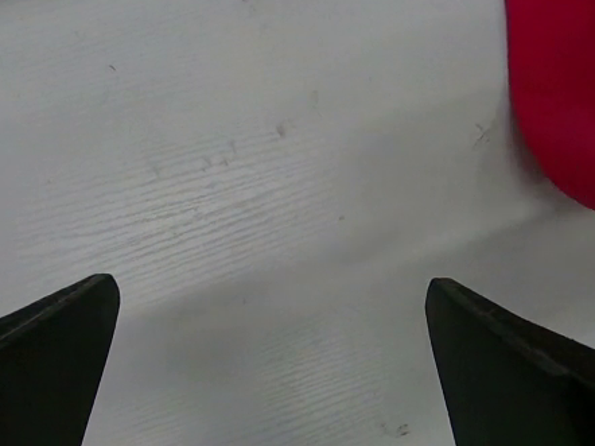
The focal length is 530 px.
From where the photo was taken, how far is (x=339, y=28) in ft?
1.047

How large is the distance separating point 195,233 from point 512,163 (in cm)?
20.0

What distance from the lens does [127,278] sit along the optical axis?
0.950ft

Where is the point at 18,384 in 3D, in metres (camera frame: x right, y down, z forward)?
(-0.051, 0.030, 0.095)

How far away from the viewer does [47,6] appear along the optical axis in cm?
29.2

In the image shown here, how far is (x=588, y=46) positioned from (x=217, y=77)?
23.6 cm

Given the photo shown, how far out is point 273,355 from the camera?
0.300 meters

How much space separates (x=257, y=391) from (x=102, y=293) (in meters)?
0.177

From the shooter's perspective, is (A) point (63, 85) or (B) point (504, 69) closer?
(A) point (63, 85)

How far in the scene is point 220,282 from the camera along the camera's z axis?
29.7 cm

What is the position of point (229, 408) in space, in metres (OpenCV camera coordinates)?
(-0.038, 0.104, 0.294)

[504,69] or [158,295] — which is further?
[504,69]

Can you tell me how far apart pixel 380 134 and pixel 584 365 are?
247mm

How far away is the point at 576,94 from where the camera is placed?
1.097 feet

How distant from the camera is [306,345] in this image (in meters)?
0.303

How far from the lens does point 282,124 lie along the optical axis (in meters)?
0.309

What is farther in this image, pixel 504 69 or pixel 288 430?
pixel 504 69

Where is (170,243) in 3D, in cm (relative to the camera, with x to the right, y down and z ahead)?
(-7.1, 1.1, 29.4)

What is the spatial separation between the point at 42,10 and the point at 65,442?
0.259 meters

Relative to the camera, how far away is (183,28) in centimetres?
30.3

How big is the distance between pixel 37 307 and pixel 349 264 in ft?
0.705
